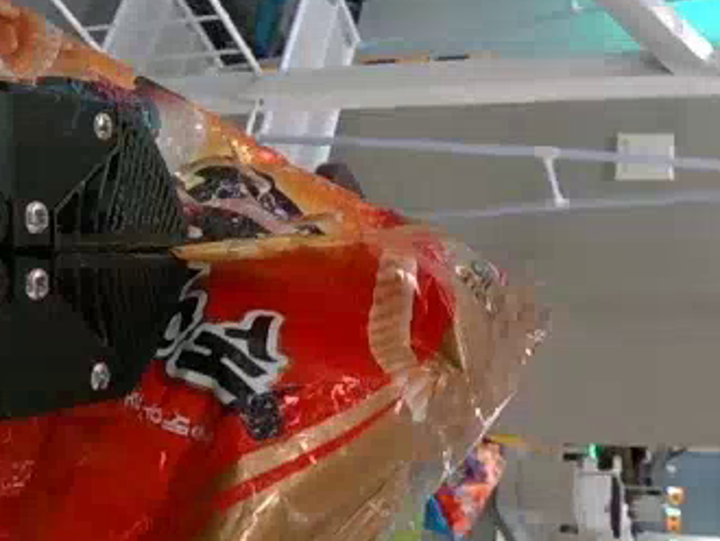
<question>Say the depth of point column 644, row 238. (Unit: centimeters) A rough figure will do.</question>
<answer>161 cm</answer>
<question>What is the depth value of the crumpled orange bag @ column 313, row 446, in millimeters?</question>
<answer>165 mm</answer>
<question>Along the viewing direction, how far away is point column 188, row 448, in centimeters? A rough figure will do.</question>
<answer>16 cm</answer>
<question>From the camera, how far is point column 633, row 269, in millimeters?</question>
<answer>1612 mm</answer>
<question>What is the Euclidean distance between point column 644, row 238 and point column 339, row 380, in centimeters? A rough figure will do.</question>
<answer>155 cm</answer>
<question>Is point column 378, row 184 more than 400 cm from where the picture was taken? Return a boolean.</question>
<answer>false</answer>
